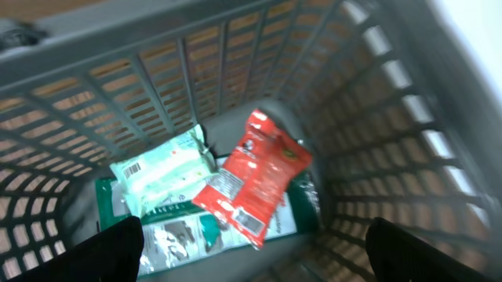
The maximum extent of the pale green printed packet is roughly 12.5 cm.
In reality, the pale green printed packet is 6.7 cm wide.
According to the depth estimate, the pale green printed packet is 33.6 cm from the camera.
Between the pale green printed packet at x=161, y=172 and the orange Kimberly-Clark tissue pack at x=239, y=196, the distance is 10.9 cm.
